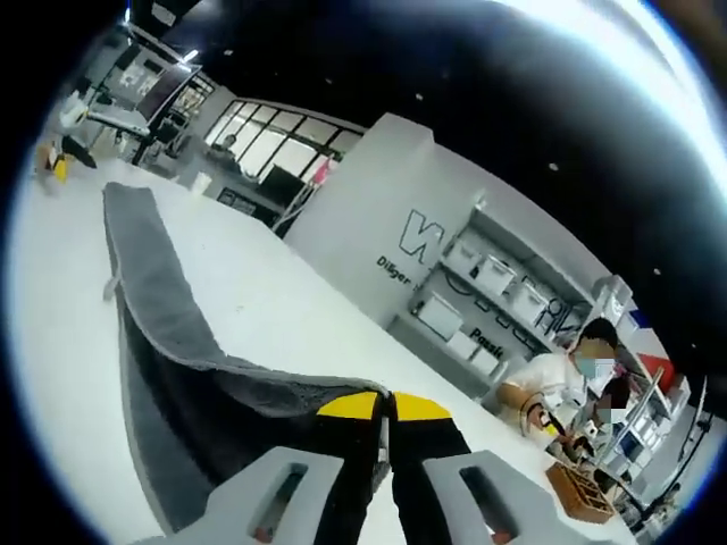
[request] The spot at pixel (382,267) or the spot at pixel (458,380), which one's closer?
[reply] The spot at pixel (458,380).
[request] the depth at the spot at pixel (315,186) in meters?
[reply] Approx. 2.64 meters.
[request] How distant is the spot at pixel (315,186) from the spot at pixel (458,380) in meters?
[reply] Approx. 2.71 meters.
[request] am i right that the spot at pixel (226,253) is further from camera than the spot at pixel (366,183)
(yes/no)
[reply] No.
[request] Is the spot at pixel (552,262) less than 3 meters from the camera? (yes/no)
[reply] Yes.
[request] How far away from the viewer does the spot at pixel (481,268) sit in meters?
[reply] Approx. 1.82 meters.
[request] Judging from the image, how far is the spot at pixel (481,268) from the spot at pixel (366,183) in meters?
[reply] Approx. 1.72 meters.
